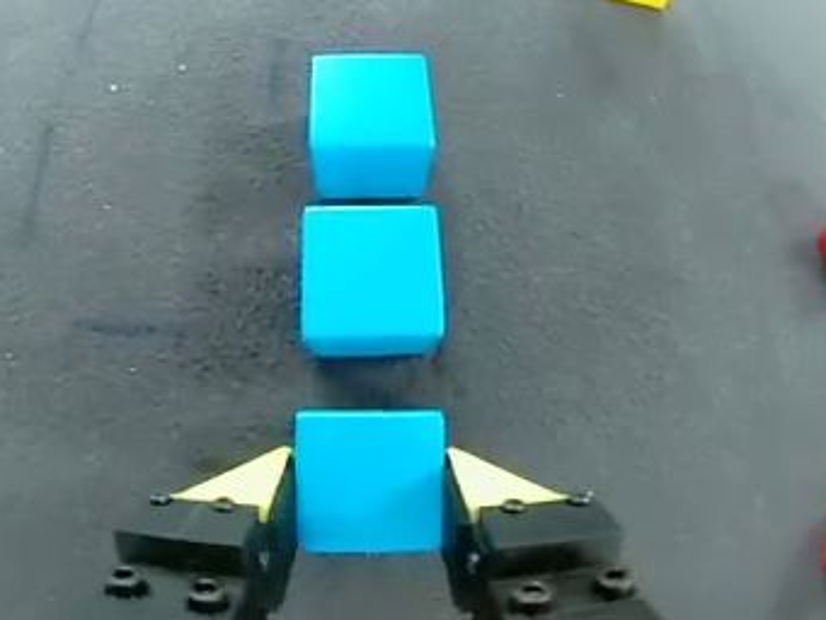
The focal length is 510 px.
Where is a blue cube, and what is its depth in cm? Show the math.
Pixel: (374, 112)
Edges: (311, 127), (434, 127)
Span in pixels = 434 − 311 = 123 px
Actual span ≈ 3.0 cm
Depth = focal length × actual span / span in pixels = 510 × 3.0 / 123 = 12.4 cm
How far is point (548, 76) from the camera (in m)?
0.165
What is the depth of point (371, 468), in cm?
9.8
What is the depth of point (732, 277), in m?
0.144
